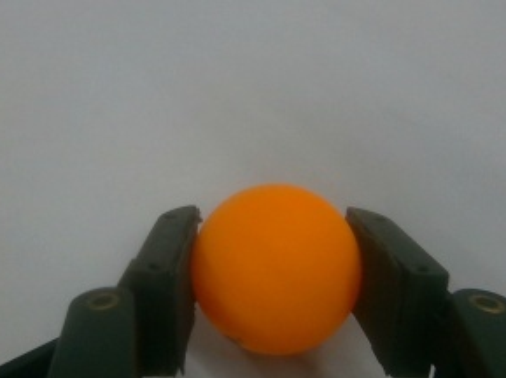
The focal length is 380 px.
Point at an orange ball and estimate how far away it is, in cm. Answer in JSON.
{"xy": [275, 251], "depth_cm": 7.5}
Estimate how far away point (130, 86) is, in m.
0.152
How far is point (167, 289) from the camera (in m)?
0.069
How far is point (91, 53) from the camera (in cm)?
15.8
